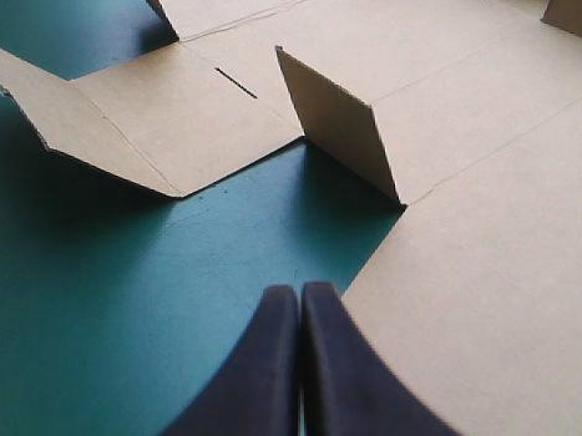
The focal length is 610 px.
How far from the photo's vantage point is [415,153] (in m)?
0.422

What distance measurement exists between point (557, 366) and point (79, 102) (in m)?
0.358

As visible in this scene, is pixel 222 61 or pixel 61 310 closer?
pixel 61 310

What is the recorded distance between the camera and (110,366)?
1.022 feet

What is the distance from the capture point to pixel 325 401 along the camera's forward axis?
0.080 meters

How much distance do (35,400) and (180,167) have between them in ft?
0.571

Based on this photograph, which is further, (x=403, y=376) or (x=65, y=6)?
(x=65, y=6)

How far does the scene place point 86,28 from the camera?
56.9 centimetres

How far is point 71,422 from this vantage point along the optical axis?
29.2cm

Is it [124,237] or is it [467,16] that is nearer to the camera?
[124,237]

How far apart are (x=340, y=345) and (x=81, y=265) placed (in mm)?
295

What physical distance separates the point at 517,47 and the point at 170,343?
386 mm

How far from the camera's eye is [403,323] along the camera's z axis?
0.324 m

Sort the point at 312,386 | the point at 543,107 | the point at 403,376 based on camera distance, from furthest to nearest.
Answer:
the point at 543,107 > the point at 403,376 > the point at 312,386

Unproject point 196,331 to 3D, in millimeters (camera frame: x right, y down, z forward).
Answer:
(-49, 58, 324)

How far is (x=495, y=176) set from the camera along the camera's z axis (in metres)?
0.403

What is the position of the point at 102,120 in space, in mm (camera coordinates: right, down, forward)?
(-140, -73, 457)

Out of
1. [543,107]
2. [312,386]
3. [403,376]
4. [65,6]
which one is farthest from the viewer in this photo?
[65,6]

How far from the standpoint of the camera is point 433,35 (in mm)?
540

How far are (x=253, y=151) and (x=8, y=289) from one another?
176 mm

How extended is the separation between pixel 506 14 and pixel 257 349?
1.827 ft

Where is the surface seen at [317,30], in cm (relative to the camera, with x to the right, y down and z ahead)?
(2.4, -17.3, 55.5)

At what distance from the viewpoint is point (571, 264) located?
34.9cm
